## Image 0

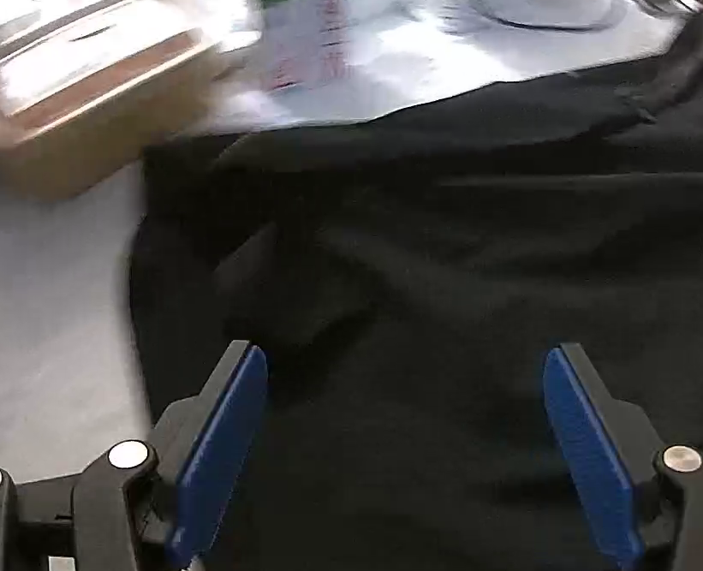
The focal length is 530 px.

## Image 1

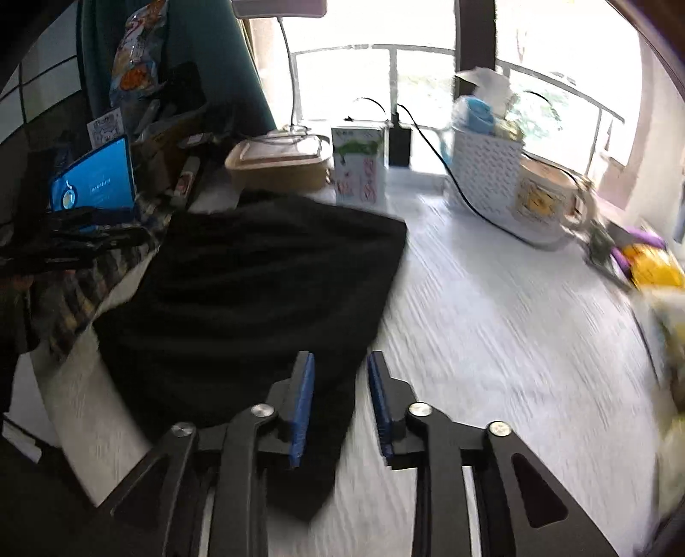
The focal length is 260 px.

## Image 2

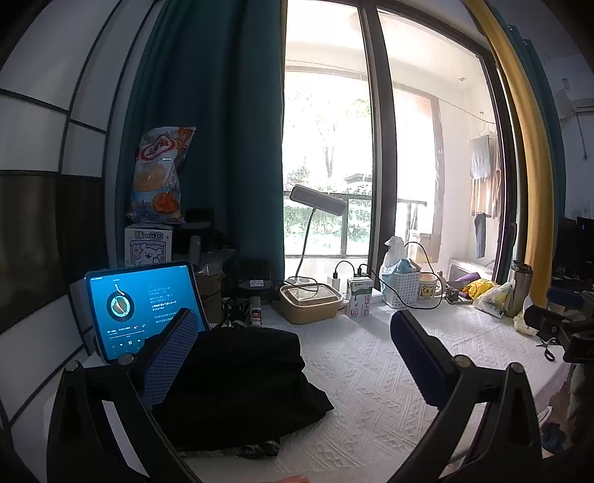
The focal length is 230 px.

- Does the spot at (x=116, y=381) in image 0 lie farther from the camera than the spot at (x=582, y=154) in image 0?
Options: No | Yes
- No
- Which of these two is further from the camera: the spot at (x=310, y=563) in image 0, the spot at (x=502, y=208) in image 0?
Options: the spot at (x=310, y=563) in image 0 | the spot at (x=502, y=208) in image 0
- the spot at (x=502, y=208) in image 0
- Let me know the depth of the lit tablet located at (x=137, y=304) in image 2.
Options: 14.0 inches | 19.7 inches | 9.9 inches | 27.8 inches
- 14.0 inches
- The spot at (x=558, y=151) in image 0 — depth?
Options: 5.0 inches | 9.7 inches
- 9.7 inches
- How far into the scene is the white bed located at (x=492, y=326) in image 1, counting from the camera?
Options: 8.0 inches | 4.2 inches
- 8.0 inches
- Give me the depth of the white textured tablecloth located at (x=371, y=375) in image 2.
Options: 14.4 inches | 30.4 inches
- 14.4 inches
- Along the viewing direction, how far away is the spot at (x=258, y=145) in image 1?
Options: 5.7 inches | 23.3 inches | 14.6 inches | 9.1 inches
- 14.6 inches
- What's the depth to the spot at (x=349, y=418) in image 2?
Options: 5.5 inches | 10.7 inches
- 10.7 inches
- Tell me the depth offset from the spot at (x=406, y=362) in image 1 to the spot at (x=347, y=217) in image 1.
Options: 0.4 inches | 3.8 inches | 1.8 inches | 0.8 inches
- 3.8 inches
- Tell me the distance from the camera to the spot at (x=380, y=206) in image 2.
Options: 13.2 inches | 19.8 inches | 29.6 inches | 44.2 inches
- 29.6 inches
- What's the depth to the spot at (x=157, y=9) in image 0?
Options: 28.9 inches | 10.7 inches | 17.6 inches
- 10.7 inches
